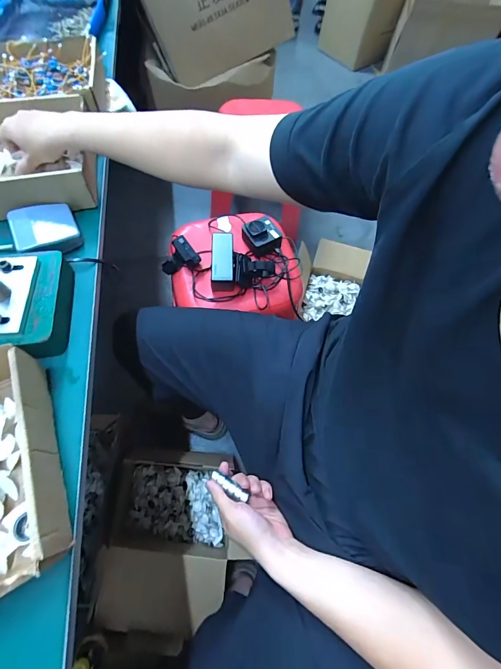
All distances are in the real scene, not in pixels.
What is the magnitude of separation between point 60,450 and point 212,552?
25.75 inches

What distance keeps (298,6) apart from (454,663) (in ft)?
9.493

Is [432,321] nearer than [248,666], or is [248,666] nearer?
[432,321]

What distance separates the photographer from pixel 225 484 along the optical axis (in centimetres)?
55.0

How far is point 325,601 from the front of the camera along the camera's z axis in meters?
0.440

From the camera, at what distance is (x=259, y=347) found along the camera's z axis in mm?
558

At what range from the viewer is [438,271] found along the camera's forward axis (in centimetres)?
24.9

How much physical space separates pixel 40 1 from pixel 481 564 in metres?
1.309

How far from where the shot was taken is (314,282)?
1188mm

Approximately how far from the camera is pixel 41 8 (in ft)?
2.285

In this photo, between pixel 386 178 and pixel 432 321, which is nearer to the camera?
pixel 386 178

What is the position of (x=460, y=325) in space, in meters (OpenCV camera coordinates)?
(0.151, -0.011, 0.257)

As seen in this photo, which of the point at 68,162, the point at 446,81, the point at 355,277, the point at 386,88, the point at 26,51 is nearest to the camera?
the point at 446,81

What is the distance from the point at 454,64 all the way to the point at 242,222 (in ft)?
2.074

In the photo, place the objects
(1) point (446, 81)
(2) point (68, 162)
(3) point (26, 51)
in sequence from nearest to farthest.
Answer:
(1) point (446, 81), (2) point (68, 162), (3) point (26, 51)

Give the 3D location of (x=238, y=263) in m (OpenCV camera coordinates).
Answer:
(-0.028, -0.165, 0.713)

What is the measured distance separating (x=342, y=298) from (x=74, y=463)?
994 mm

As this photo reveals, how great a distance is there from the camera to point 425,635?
1.263ft

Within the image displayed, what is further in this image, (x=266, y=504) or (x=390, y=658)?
(x=266, y=504)

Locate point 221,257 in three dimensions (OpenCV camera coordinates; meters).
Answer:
(-0.067, -0.180, 0.719)

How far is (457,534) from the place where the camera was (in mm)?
311

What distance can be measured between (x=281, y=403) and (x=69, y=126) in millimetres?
503

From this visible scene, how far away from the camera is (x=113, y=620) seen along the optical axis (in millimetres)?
771
